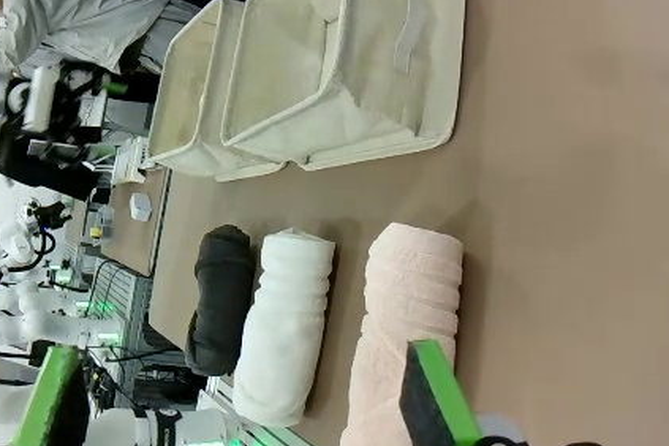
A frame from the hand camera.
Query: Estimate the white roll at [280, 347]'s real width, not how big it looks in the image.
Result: That'd be about 83 mm.
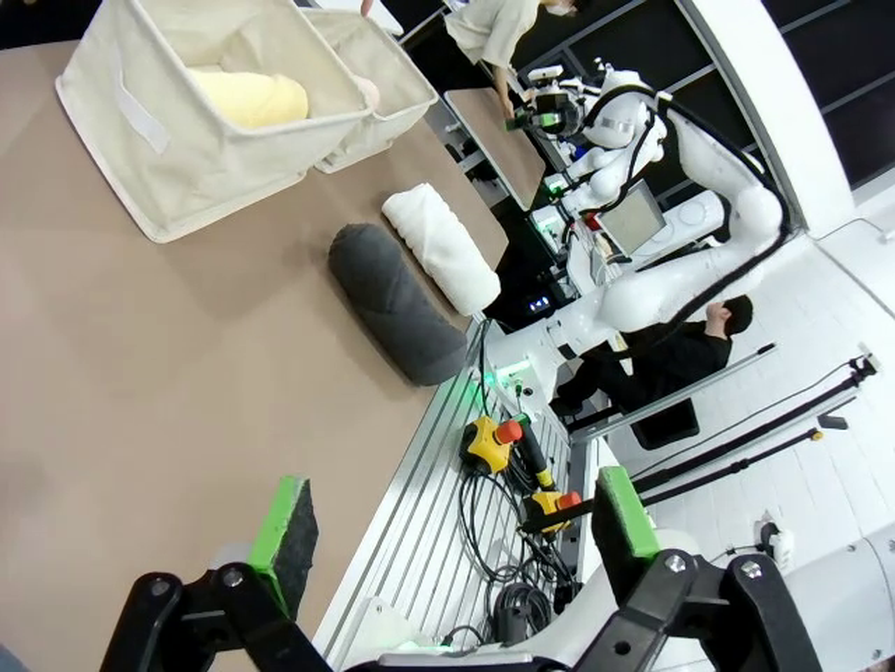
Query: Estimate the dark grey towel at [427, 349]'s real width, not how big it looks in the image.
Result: That'd be about 75 mm.
